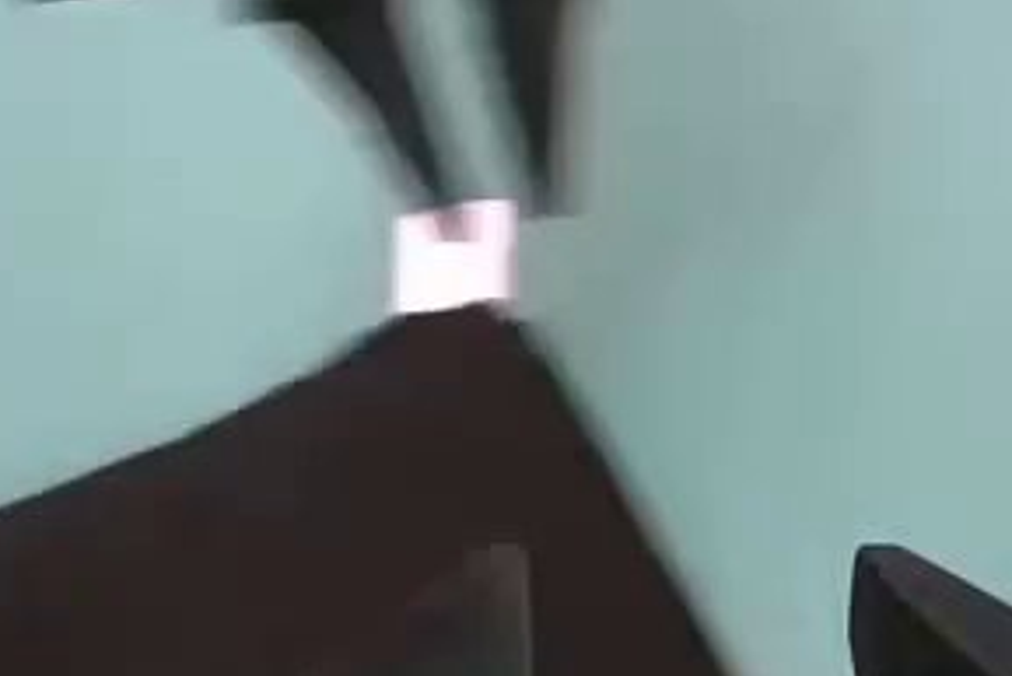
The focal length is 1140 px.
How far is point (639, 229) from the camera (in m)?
0.37
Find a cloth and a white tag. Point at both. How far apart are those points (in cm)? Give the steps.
Cloth: pixel (57, 639), depth ≈ 32.1 cm
White tag: pixel (453, 243), depth ≈ 37.8 cm
Offset in the image plane ≈ 16.1 cm
Depth offset = 37.8 - 32.1 = 5.7 cm
Distance = √(offset in the image plane² + depth offset²) = √(16.1² + 5.7²) = 17.1 cm
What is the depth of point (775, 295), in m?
0.34
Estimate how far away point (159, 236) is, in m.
0.40
